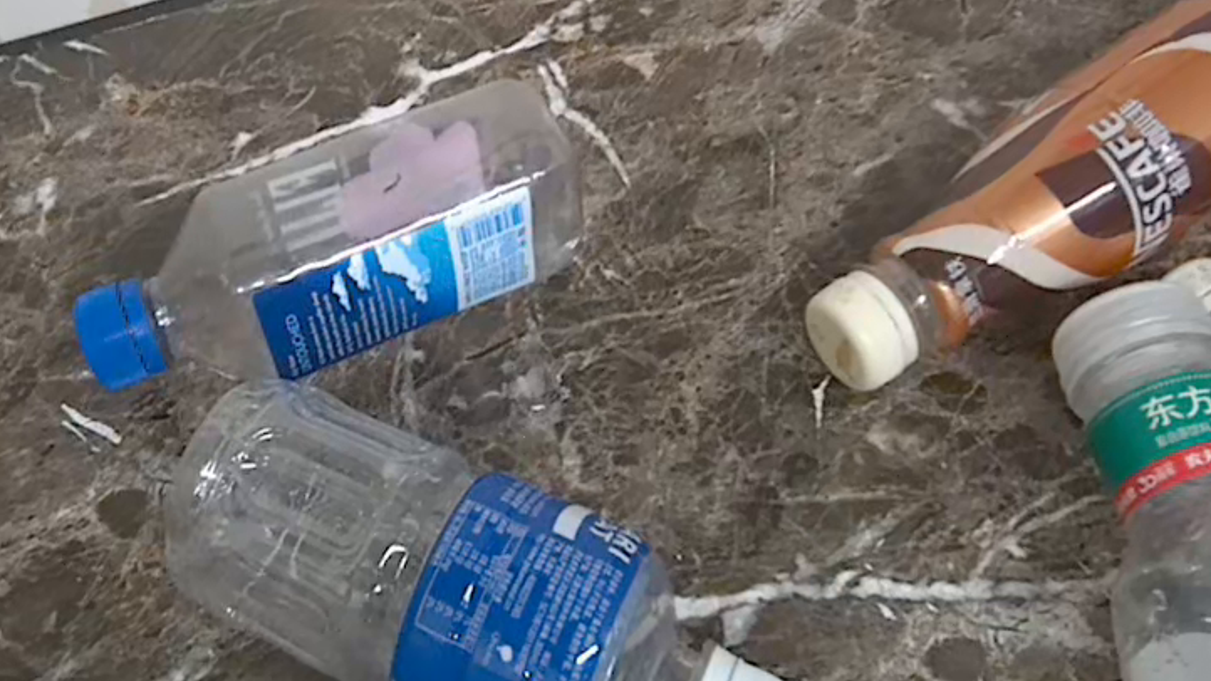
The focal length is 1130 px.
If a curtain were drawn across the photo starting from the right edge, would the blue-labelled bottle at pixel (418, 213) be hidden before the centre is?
no
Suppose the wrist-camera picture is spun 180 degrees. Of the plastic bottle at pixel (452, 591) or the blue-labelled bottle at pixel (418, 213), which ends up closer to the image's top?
the plastic bottle
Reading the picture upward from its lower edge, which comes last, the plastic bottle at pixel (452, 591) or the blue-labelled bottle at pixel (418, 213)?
the blue-labelled bottle
